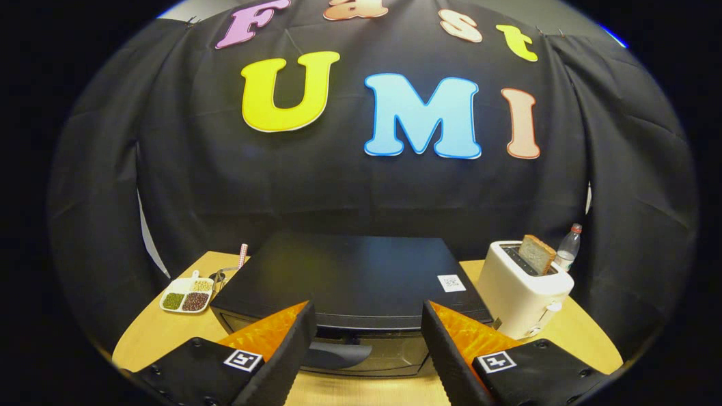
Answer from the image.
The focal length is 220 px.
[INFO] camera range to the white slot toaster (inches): 10
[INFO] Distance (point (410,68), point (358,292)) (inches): 26
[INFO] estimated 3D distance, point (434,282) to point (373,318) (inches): 4
